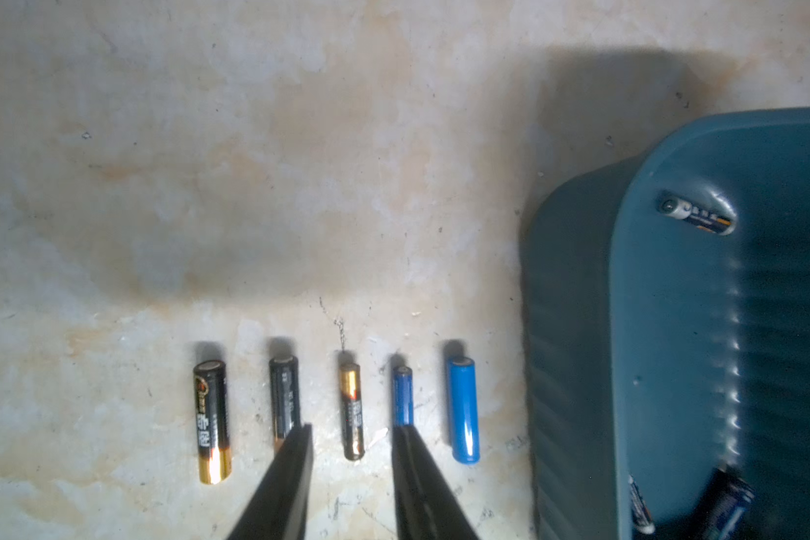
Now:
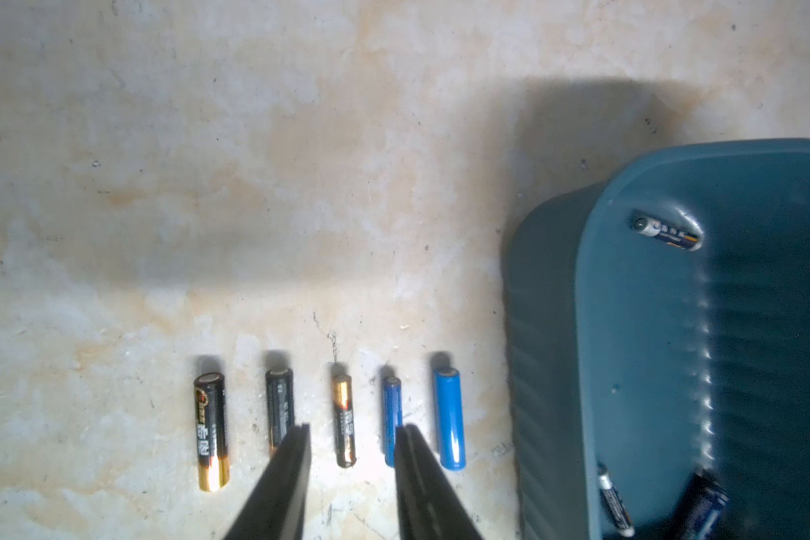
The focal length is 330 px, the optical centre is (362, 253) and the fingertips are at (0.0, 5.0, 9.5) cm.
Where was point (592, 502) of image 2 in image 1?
[621, 502]
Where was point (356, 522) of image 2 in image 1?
[364, 516]
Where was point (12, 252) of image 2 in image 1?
out of view
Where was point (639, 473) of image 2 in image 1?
[659, 468]
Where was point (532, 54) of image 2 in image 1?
[556, 21]
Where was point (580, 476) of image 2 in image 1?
[608, 475]
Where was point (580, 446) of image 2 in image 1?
[611, 445]
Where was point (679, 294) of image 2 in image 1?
[707, 281]
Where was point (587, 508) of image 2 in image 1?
[616, 507]
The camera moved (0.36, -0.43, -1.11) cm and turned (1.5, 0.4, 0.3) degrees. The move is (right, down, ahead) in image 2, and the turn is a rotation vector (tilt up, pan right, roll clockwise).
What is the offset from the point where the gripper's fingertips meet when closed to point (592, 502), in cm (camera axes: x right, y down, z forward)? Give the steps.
Same point in image 1: (621, 502)
Lens distortion: small
With the camera's turn undone = (621, 502) rotated by (-1.5, -0.4, -0.3) degrees = (624, 513)
Shift in x = 624 - 592 = 32 px
Pixels from centre = 624 - 362 = 262 px
Depth = (focal length × move right - pixels from centre × move ahead) / shift = (330 × 0.36 - 262 × (-1.11)) / 32 = (118.8 - (-290.82)) / 32 = 409.62 / 32 = 12.8 cm
Right of the camera ≈ 9.0 cm
Down from the camera ≈ 9.1 cm
From the fingertips = (right, down, depth) - fingertips = (9.0, 9.1, 12.8) - (0.0, 5.0, 9.5) = (9.0, 4.1, 3.3) cm
Between the fingers? no
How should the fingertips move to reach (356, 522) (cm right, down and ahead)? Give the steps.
Same point in image 1: (364, 516)
Lens distortion: small
With the camera's turn undone = (364, 516) rotated by (-1.5, -0.4, -0.3) degrees = (363, 530)
Shift in y = 530 - 522 = 8 px, too small to triangulate
Estimated depth ≈ 17.8 cm
Right of the camera ≈ -0.3 cm
Down from the camera ≈ 13.6 cm
From the fingertips = (right, down, depth) - fingertips = (-0.3, 13.6, 17.8) - (0.0, 5.0, 9.5) = (-0.3, 8.6, 8.3) cm
Between the fingers? no
